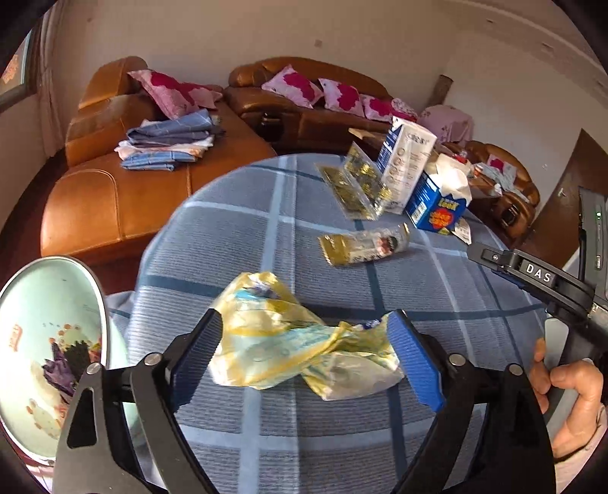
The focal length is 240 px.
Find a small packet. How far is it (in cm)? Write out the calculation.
Position in the image: (353, 247)
Endpoints: (363, 230), (367, 261)
Apparent size = sqrt((367 - 363)^2 + (261 - 230)^2) = 31 px
Physical size: about 3.2 cm
Distance = focal length * physical size / apparent size = 240 * 3.2 / 31 = 24.8 cm
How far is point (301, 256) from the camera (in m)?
0.223
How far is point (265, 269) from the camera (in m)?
0.199
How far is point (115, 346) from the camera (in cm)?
13.0
